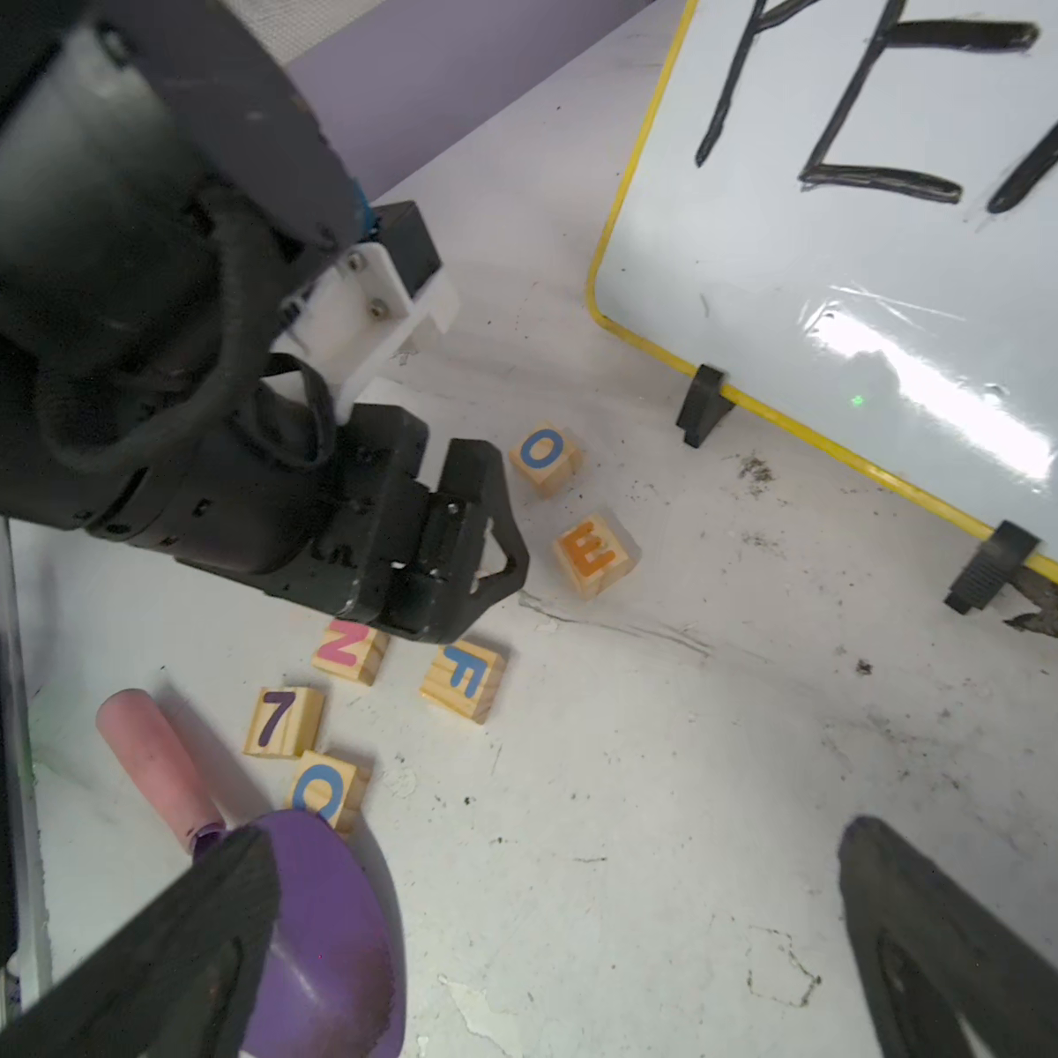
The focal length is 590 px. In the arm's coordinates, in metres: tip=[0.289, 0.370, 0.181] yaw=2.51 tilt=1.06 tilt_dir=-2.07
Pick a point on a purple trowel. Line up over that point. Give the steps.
Purple trowel: pixel (316, 942)
Going straight down, the gripper lands at: (651, 903)
Gap right in the image ~ -0.130 m
Gap up in the image ~ -0.012 m
Image right, in the arm's axes = (cos(yaw), sin(yaw)) = (cos(2.51), sin(2.51)) = (-0.807, 0.590)
Image up, in the arm's axes = (-sin(yaw), cos(yaw)) = (-0.590, -0.807)
Move = gap right * image right + gap up * image up = -0.130 * (-0.807, 0.590) + (-0.012) * (-0.590, -0.807) = (0.112, -0.067) m
New position = tip + move = (0.289, 0.370) + (0.112, -0.067) = (0.401, 0.303) m
Distance to move = sqrt(0.112**2 + (-0.067)**2) = 0.131 m
Lined up before the move (within 0.02 m)? 0.131 >= 0.02, so no
